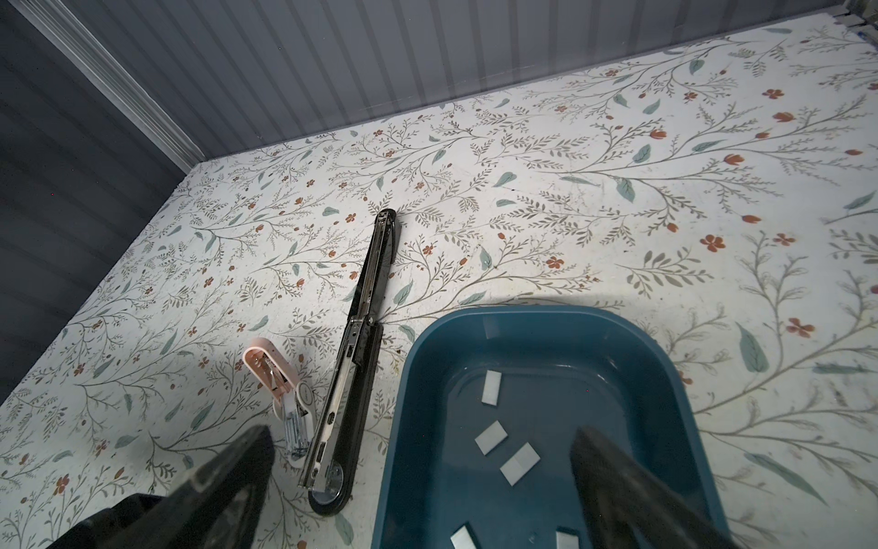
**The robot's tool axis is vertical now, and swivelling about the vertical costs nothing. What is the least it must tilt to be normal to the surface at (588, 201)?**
0°

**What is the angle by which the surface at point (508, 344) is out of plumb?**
11°

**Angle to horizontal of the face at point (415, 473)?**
83°

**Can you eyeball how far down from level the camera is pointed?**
52°

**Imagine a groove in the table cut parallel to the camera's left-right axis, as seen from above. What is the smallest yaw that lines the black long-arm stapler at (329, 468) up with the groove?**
84°

